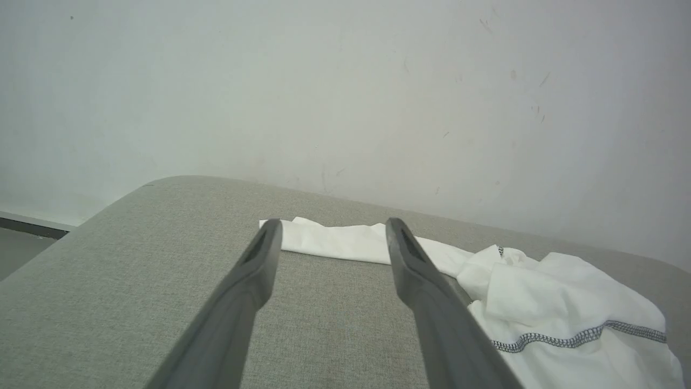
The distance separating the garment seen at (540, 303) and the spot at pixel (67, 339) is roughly 36.2 cm.
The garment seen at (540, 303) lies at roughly 20.2 cm from the camera.
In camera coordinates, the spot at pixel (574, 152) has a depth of 55.2 cm.
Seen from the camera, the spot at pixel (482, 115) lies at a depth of 52.8 cm.
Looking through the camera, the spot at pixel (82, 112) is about 56.4 cm away.
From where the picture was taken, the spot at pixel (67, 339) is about 18.8 cm away.
